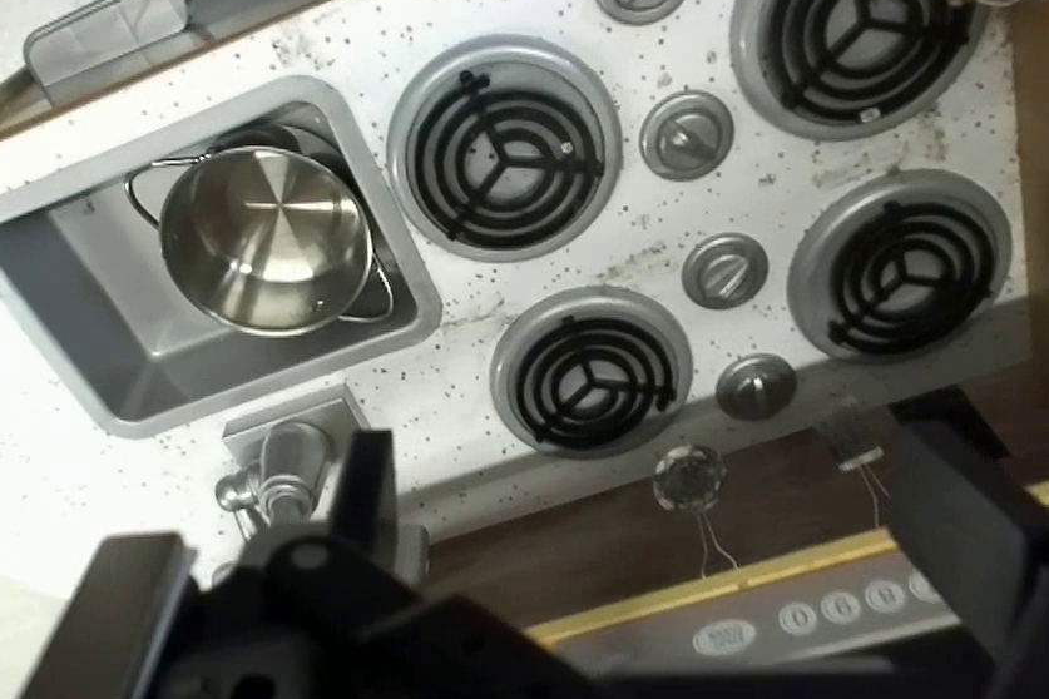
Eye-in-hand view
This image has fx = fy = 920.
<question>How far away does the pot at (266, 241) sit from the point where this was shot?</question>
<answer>approximately 22.5 inches</answer>
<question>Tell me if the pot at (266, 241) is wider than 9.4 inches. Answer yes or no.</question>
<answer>no</answer>
